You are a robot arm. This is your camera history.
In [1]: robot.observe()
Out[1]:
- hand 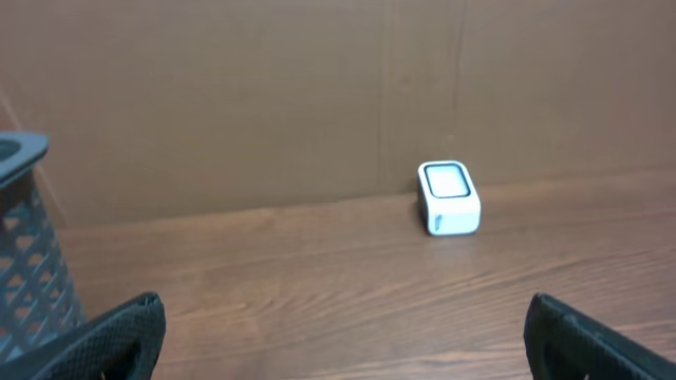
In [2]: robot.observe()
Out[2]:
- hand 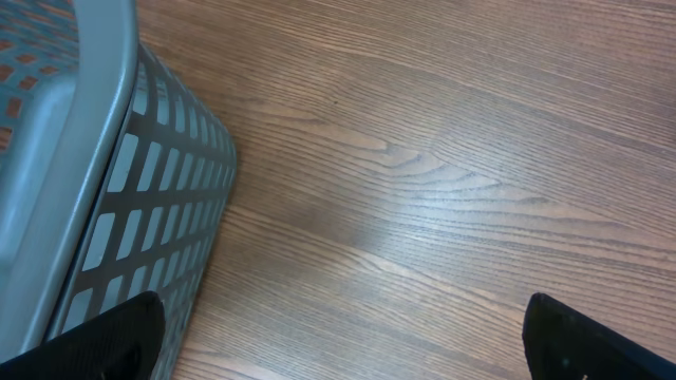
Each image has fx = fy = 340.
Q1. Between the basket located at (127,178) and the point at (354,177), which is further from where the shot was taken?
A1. the point at (354,177)

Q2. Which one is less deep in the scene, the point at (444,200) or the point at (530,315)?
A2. the point at (530,315)

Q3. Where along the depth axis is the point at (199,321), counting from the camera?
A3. 38.9 cm

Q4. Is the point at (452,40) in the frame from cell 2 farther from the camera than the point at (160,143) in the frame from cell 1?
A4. no

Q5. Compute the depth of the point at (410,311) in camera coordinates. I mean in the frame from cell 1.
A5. 46.5 cm

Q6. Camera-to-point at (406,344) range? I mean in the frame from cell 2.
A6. 37.9 cm

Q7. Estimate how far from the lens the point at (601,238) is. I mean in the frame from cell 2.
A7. 37.4 cm

